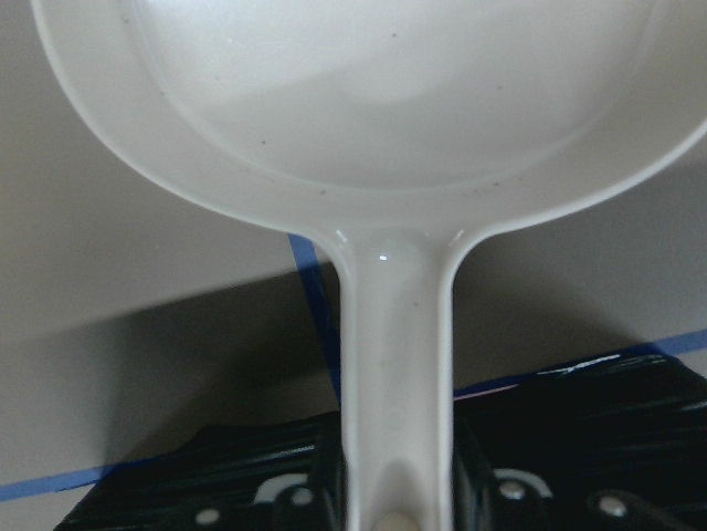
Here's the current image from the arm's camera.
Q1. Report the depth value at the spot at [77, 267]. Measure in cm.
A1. Roughly 23.9 centimetres.

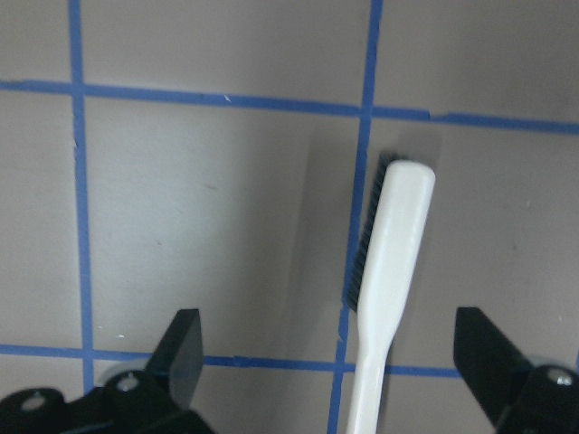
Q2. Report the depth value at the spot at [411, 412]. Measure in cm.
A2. Roughly 42.4 centimetres.

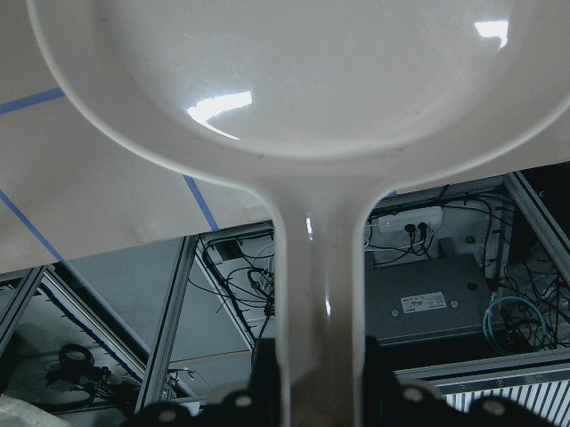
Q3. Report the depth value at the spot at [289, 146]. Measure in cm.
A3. Roughly 20.6 centimetres.

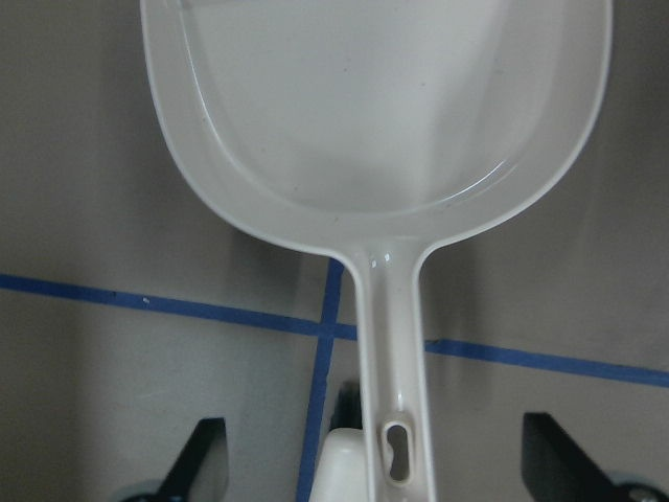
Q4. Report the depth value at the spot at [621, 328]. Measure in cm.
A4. Roughly 28.7 centimetres.

